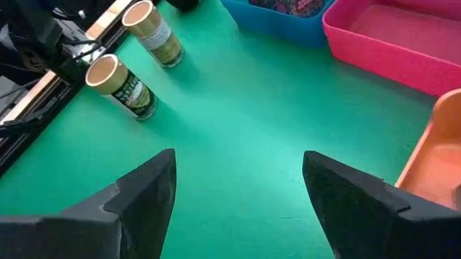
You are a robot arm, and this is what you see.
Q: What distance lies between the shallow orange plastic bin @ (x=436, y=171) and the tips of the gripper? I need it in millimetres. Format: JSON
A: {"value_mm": 262}
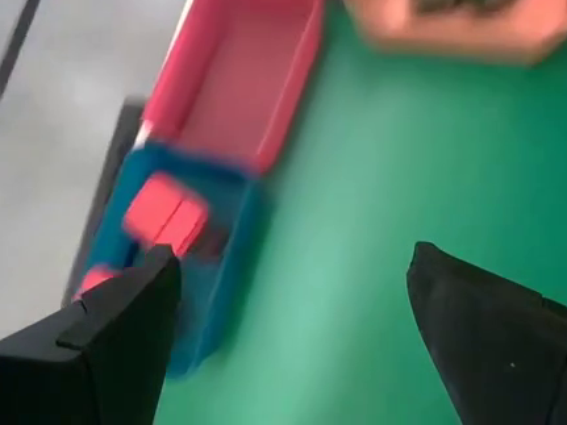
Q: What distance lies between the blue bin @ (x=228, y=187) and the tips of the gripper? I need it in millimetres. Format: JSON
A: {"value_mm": 332}
